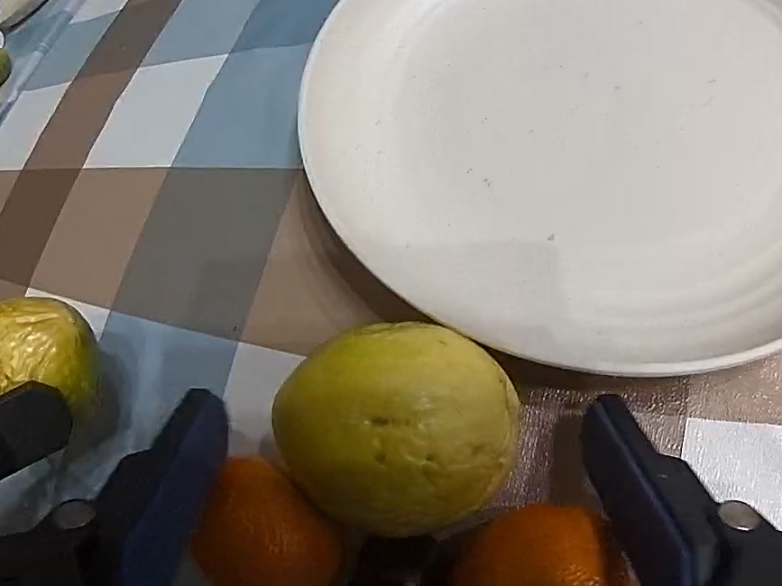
Give your best guess for how wide the smooth yellow-green fruit located at [396, 426] is. Tell me briefly.
That'd be about 4.8 cm.
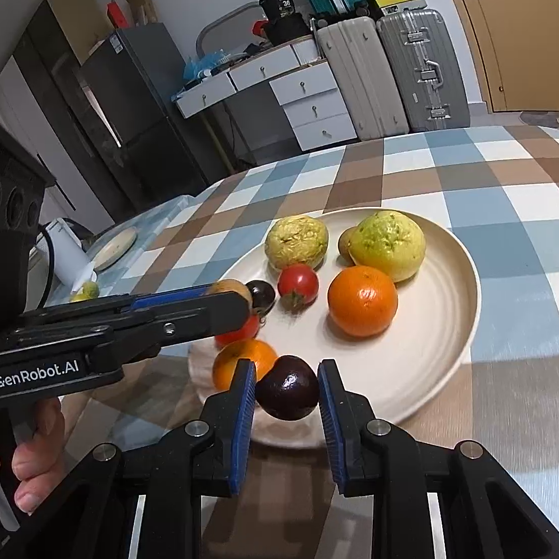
Give your best guess for how wide the red tomato located at [297, 286] is. Tell me briefly.
That'd be about 3.1 cm.
